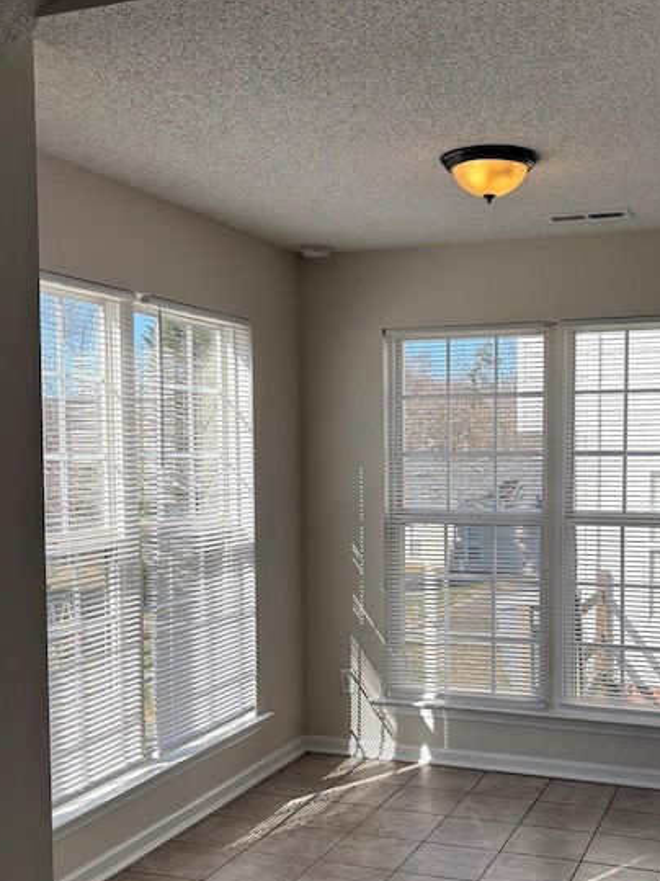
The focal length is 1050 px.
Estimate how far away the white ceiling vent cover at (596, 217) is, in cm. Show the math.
Endpoints: (550, 220), (633, 214)
True size ~ 35.6 cm
Apparent size = sqrt((633 - 550)**2 + (220 - 214)**2) = 83 px
Depth = focal length * true size / apparent size = 1050 * 35.6 / 83 = 450.4 cm
